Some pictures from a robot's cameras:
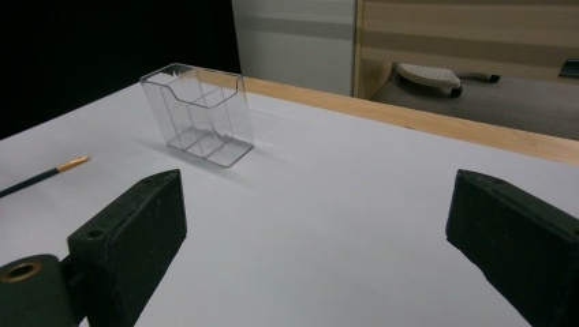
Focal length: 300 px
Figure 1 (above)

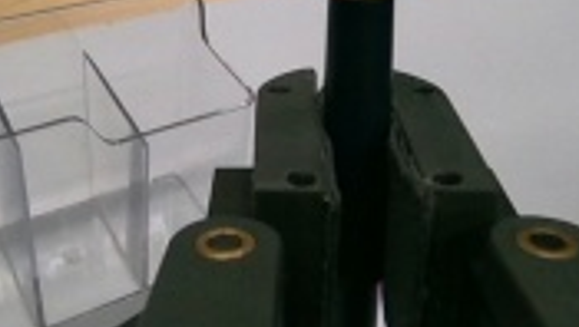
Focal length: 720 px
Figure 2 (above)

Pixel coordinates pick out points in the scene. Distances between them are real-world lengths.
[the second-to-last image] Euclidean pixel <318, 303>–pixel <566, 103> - 2025 mm.
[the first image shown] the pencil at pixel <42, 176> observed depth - 386 mm.
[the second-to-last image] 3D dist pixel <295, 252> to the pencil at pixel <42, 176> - 357 mm.
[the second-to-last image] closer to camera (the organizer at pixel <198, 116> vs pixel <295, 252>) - Pixel <295, 252>.
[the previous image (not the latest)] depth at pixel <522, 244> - 66 mm.
